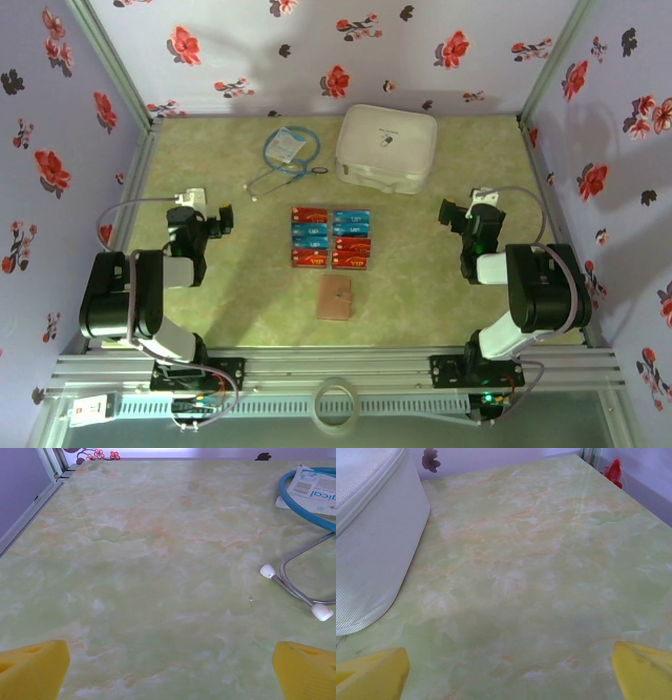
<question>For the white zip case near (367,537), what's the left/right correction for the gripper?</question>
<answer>It comes to 111 mm to the left.</answer>
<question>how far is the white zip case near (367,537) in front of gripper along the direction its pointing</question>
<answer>Looks like 89 mm.</answer>
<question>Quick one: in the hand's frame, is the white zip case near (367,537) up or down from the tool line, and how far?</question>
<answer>Estimate: 31 mm up.</answer>
